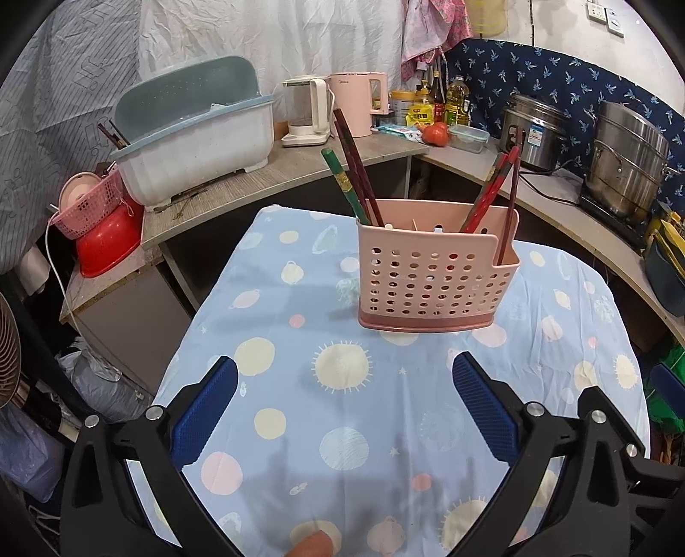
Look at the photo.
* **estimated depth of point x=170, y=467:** 4.2 centimetres
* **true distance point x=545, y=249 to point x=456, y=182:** 49.7 centimetres
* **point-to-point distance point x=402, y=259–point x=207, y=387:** 21.0 centimetres
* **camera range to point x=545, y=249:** 39.4 centimetres
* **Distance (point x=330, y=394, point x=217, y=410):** 19.8 centimetres
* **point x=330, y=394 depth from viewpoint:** 26.6 centimetres
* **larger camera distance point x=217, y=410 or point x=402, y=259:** point x=402, y=259
